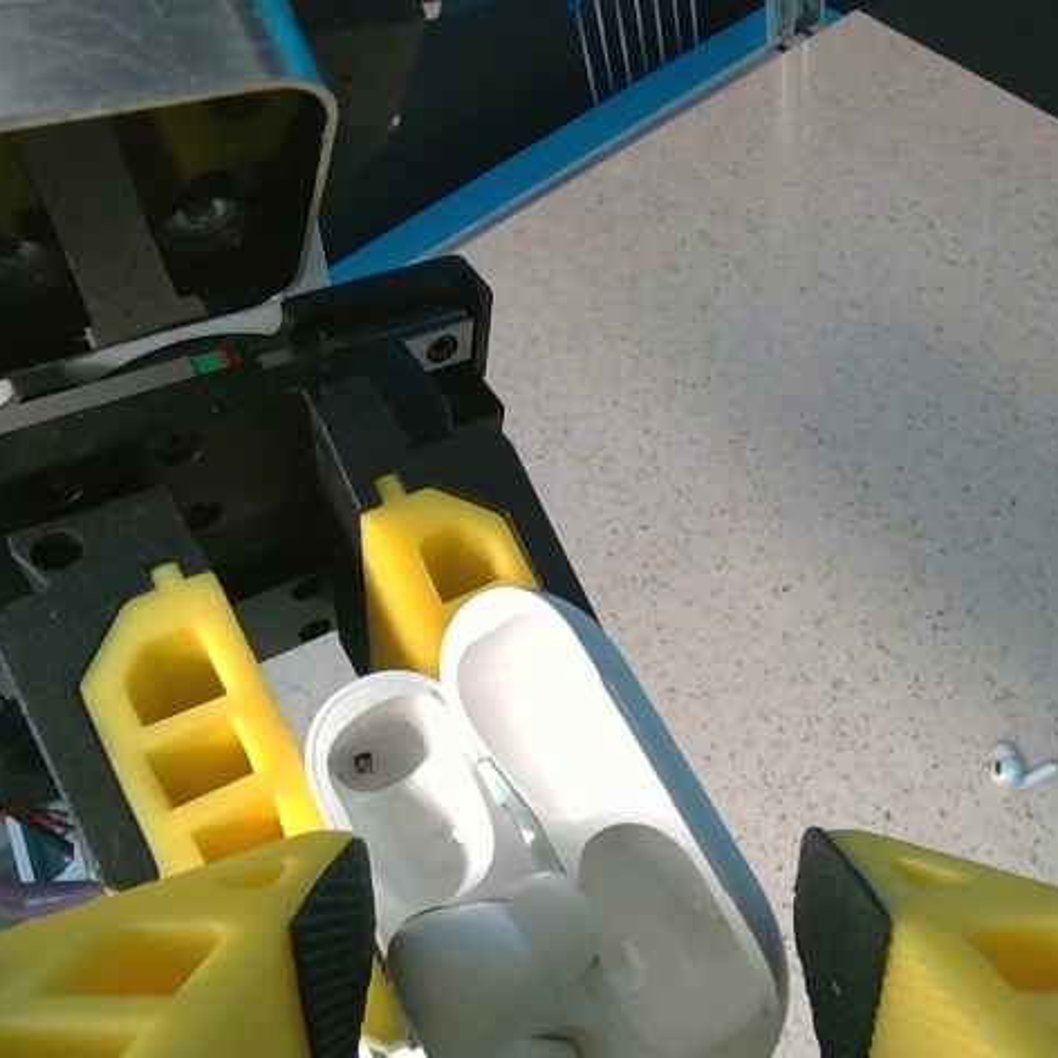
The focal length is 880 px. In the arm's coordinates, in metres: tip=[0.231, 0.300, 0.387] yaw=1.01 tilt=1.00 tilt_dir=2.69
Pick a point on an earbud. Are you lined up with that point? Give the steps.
Earbud: at (1012, 772)
Where the gripper would land if lowered straight down: (584, 873)
Offset right in the picture: about 0.156 m
Offset up in the picture: about 0.106 m
Picture right, in the arm's axes = (cos(yaw), sin(yaw)) = (cos(1.01), sin(1.01)) = (0.532, 0.847)
Picture up, in the arm's axes = (-sin(yaw), cos(yaw)) = (-0.847, 0.532)
Move = offset right * picture right + offset up * picture up = 0.156 * (0.532, 0.847) + 0.106 * (-0.847, 0.532) = (-0.007, 0.189) m
Goal = tip + move = (0.231, 0.300) + (-0.007, 0.189) = (0.224, 0.489) m
Length of the move = sqrt((-0.007)^2 + 0.189^2) = 0.189 m
Lined up (within 0.02 m)? 0.189 >= 0.02, so no
